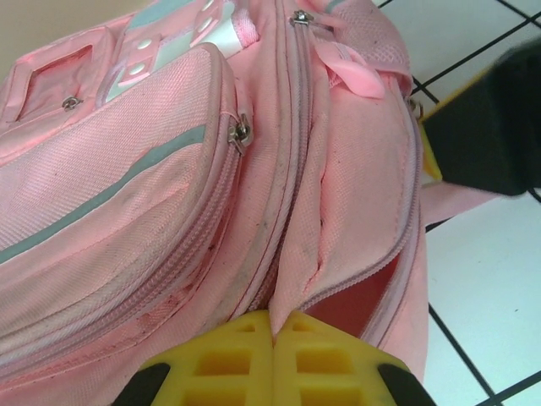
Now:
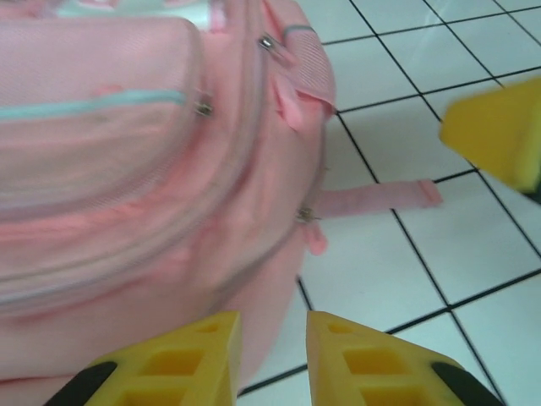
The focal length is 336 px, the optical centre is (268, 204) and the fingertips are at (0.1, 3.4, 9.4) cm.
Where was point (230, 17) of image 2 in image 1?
[259, 19]
